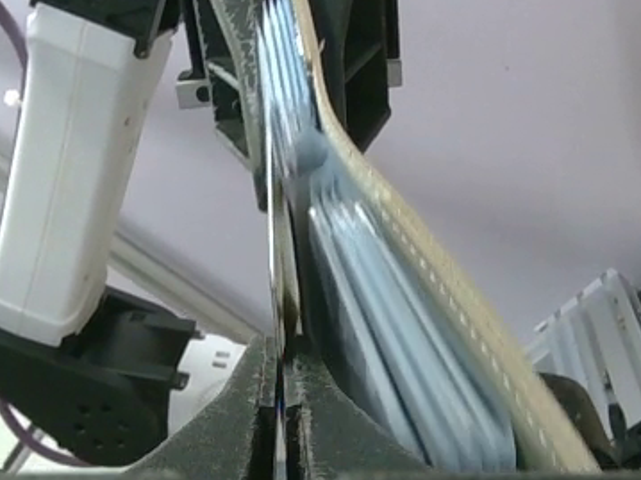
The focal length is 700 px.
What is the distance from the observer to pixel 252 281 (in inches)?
29.31

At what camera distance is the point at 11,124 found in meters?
0.689

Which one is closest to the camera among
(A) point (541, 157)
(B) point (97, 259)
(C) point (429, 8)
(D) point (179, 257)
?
(B) point (97, 259)

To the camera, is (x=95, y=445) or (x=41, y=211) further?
(x=95, y=445)

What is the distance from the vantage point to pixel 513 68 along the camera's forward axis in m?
0.607

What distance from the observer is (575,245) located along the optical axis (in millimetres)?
681

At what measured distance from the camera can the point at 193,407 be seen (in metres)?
0.392

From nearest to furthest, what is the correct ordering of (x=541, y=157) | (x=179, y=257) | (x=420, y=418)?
(x=420, y=418) → (x=541, y=157) → (x=179, y=257)

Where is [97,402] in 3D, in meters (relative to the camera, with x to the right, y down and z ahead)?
(-0.124, 0.090, 0.378)

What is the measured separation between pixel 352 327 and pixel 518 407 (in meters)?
0.030

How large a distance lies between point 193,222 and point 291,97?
59.1 centimetres

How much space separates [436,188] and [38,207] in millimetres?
409

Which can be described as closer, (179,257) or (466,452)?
(466,452)

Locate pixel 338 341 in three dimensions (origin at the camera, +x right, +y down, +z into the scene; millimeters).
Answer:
(3, 18, 124)

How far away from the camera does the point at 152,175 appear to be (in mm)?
697

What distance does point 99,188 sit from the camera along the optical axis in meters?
0.348

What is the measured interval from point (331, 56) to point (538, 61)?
46.1 cm

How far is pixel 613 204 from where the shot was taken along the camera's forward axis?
2.149 feet

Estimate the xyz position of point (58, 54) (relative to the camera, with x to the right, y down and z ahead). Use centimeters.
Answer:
(-11.9, -8.4, 31.5)

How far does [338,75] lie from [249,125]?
0.027m

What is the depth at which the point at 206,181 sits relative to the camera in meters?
0.693

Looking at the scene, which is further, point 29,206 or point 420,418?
point 29,206

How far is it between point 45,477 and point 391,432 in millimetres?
81
